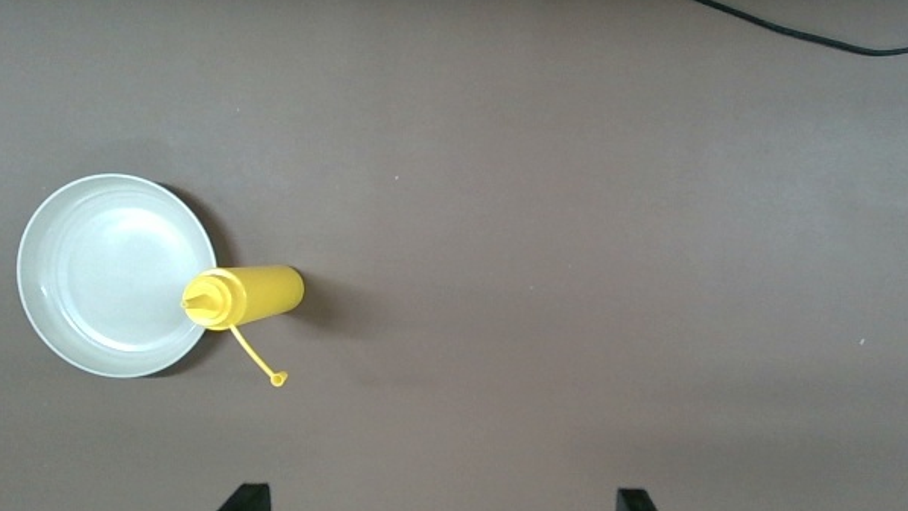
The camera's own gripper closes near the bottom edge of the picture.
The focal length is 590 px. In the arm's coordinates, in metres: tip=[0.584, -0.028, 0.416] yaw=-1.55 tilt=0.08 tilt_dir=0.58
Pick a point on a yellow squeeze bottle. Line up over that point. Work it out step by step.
Yellow squeeze bottle: pixel (225, 298)
Spot straight below the gripper: (491, 328)
Error right in the picture ≈ -0.193 m
Error up in the picture ≈ 0.041 m
Picture right, in the arm's axes = (cos(yaw), sin(yaw)) = (cos(-1.55), sin(-1.55)) = (0.021, -1.000)
Picture up, in the arm's axes = (-sin(yaw), cos(yaw)) = (1.000, 0.021)
Move = error right × picture right + error up × picture up = -0.193 × (0.021, -1.000) + 0.041 × (1.000, 0.021) = (0.037, 0.194) m
Goal = tip + move = (0.584, -0.028) + (0.037, 0.194) = (0.621, 0.166) m
Distance to move = √(0.037² + 0.194²) = 0.197 m
Lined up before the move (within 0.02 m)? 0.197 ≥ 0.02, so no
